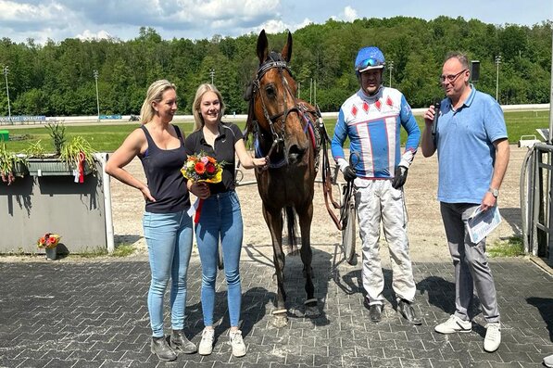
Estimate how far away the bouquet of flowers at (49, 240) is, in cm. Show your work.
Edges: (37, 241), (60, 239)
True span ≈ 32.1 cm
Span in pixels = √((60 − 37)² + (241 − 239)²) = 23 px
Focal length ≈ 480 px
Depth = focal length × true span / span in pixels = 480 × 32.1 / 23 = 669.9 cm
